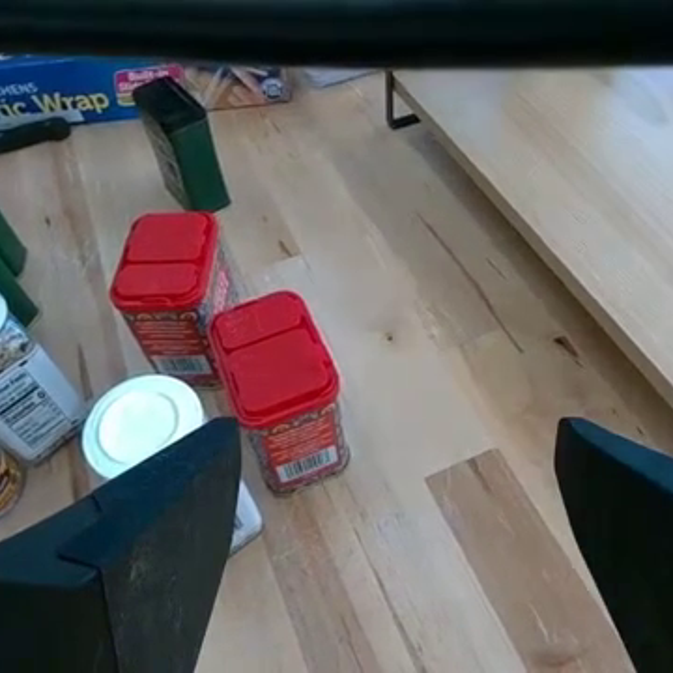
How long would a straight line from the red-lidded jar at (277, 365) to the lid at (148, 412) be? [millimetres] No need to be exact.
Approximately 61 mm
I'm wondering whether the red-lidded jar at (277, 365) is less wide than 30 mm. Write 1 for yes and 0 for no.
0
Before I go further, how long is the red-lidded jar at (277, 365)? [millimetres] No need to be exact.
Approximately 97 mm
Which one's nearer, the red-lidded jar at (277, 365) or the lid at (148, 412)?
The lid
